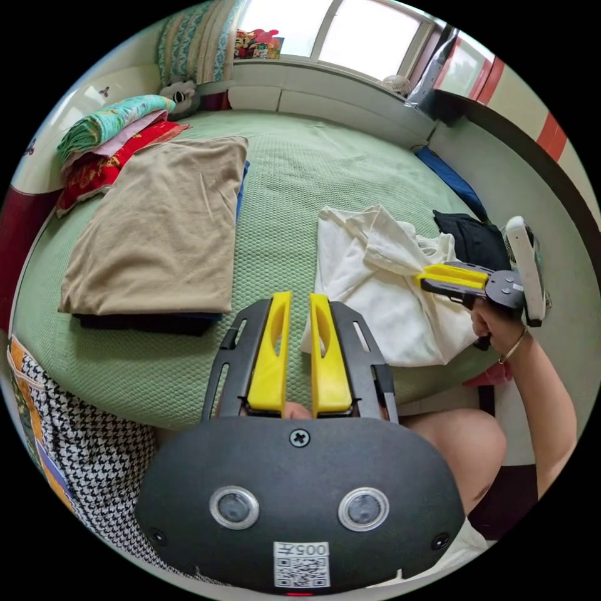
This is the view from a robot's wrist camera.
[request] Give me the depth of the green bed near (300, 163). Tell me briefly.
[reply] I'd estimate 42.1 centimetres.
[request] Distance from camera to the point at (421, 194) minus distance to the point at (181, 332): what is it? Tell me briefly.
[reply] 33.3 centimetres farther.
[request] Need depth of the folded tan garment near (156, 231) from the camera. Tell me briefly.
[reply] Roughly 18.0 centimetres from the viewpoint.
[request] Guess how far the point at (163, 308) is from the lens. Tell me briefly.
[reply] The depth is 16.9 centimetres.
